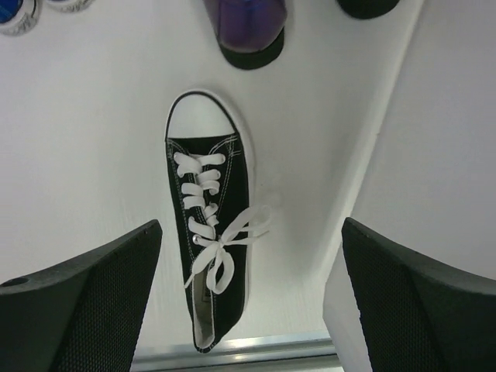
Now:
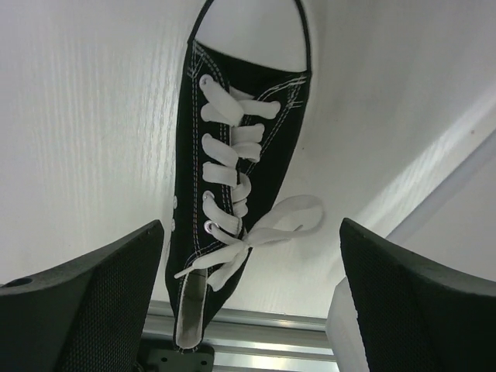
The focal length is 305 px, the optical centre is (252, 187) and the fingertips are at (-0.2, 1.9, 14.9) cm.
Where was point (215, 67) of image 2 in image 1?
[179, 146]
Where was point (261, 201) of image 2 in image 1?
[229, 216]
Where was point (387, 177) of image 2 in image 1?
[332, 186]
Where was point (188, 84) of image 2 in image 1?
[169, 162]
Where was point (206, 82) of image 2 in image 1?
[176, 156]
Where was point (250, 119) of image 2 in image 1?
[207, 168]
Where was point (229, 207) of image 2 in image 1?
[203, 220]
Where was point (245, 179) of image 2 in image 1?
[213, 204]
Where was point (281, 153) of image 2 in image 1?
[241, 187]
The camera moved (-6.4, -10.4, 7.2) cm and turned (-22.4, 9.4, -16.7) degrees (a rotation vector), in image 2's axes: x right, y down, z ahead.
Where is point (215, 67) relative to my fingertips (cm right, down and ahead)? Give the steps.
In image 1: (179, 146)
Lens distortion: small
With the camera's turn undone = (179, 146) rotated by (22.4, -9.4, 16.7) degrees = (145, -29)
Shift in y = -29 - 67 = -96 px
Pixels from centre = -29 - 187 = -216 px
Depth = (focal length * move down - pixels from centre * move ahead) / shift = (305 * (-10.4) - (-216) * 7.2) / (-96) = (-3172 - (-1555.2)) / (-96) = -1616.8 / (-96) = 16.8 cm
Right of the camera = (x - centre x) * depth / focal length = (215 - 252) * 16.8 / 305 = -2.0 cm
Down from the camera = (y - centre y) * depth / focal length = (67 - 187) * 16.8 / 305 = -6.6 cm
From the fingertips = (right, down, depth) - fingertips = (-2.0, -6.6, 16.8) - (-0.2, 1.9, 14.9) = (-1.8, -8.5, 1.9) cm
Would closing now pinch that exact spot? no
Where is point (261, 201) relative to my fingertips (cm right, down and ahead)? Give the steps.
In image 1: (229, 216)
Lens distortion: small
With the camera's turn undone = (229, 216) rotated by (22.4, -9.4, 16.7) degrees = (186, 78)
Shift in y = 78 - 201 = -123 px
Pixels from centre = 78 - 187 = -109 px
Depth = (focal length * move down - pixels from centre * move ahead) / shift = (305 * (-10.4) - (-109) * 7.2) / (-123) = (-3172 - (-784.8)) / (-123) = -2387.2 / (-123) = 19.4 cm
Right of the camera = (x - centre x) * depth / focal length = (261 - 252) * 19.4 / 305 = 0.6 cm
Down from the camera = (y - centre y) * depth / focal length = (201 - 187) * 19.4 / 305 = 0.9 cm
From the fingertips = (right, down, depth) - fingertips = (0.6, 0.9, 19.4) - (-0.2, 1.9, 14.9) = (0.8, -1.0, 4.5) cm
Would closing now pinch that exact spot? no
